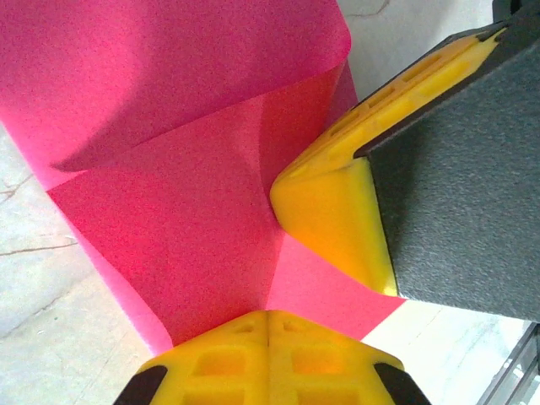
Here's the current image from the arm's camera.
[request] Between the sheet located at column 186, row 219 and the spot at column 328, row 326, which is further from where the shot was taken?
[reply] Of the spot at column 328, row 326 and the sheet located at column 186, row 219, the one farther from the camera is the spot at column 328, row 326.
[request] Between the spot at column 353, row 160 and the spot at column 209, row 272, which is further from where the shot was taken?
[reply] Of the spot at column 209, row 272 and the spot at column 353, row 160, the one farther from the camera is the spot at column 209, row 272.
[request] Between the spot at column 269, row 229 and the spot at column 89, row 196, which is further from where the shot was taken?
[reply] Of the spot at column 89, row 196 and the spot at column 269, row 229, the one farther from the camera is the spot at column 269, row 229.
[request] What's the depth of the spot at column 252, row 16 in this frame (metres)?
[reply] The range from the camera to the spot at column 252, row 16 is 0.09 m.
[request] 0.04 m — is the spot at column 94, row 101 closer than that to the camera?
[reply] Nope
